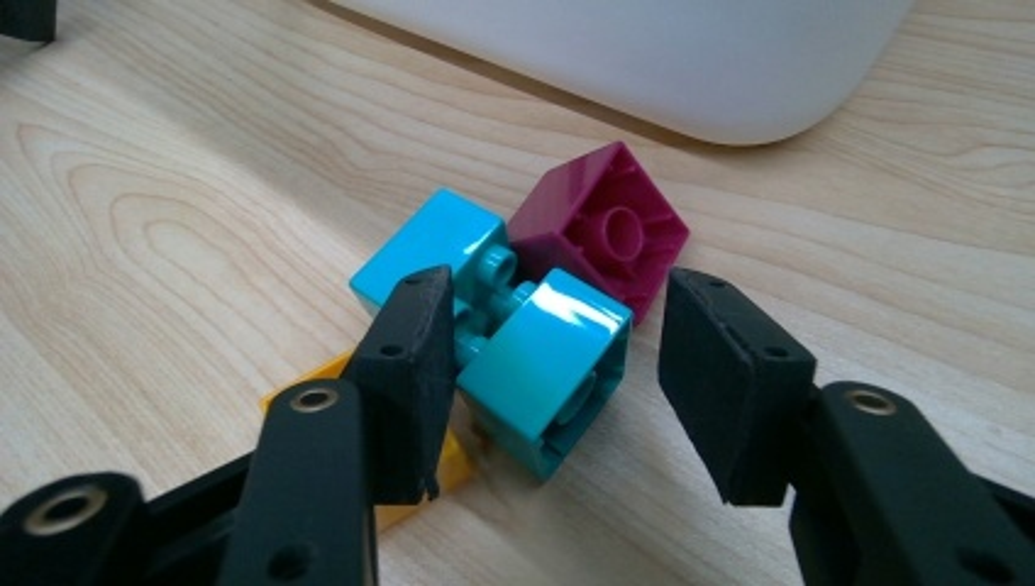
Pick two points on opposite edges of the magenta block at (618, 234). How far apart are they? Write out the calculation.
Actual size ≈ 4.0 cm
Endpoints: (534, 190), (672, 263)
Size in pixels = √((672 − 534)² + (263 − 190)²) = 156 px
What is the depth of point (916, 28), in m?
0.180
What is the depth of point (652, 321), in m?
0.134
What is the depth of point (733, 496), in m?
0.076
